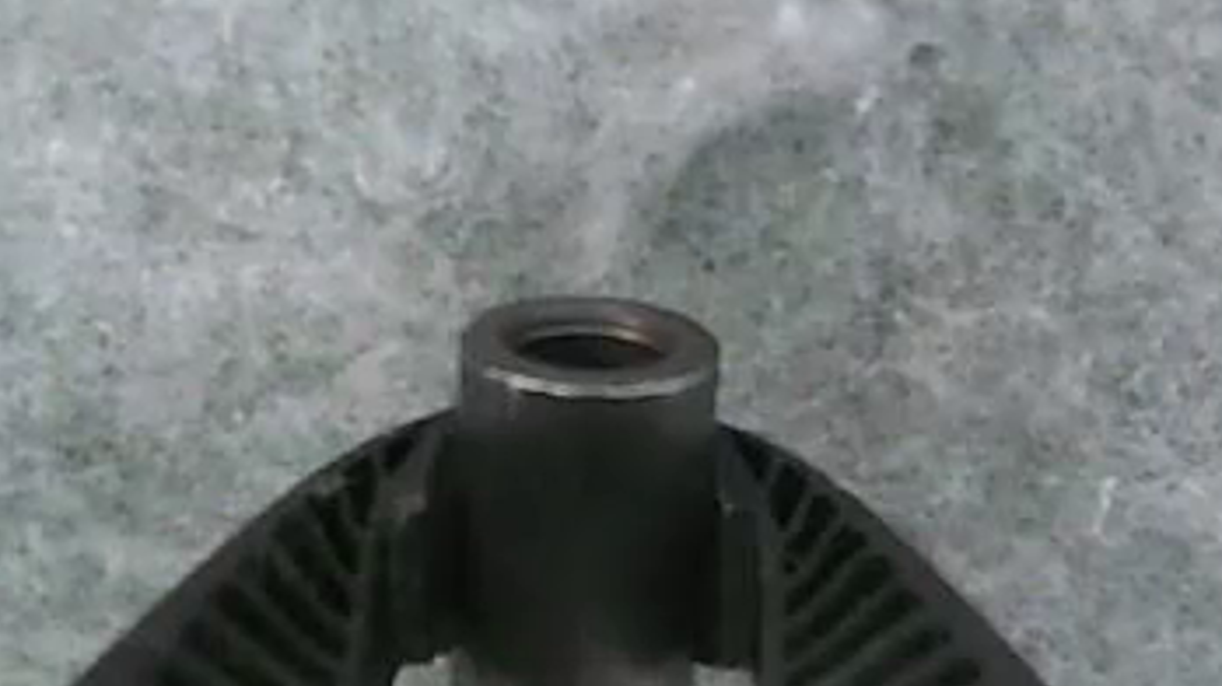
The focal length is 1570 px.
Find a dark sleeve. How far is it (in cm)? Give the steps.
Position in the image: (579, 579)
Edges: (431, 555), (700, 574)
Apparent span = √((700 − 431)² + (574 − 555)²) = 270 px
True span ≈ 2.0 cm
Depth = focal length × true span ÷ apparent span = 1570 × 2.0 ÷ 270 = 11.6 cm
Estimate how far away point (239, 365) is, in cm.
13.2
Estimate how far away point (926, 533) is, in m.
0.14
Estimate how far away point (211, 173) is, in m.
0.13
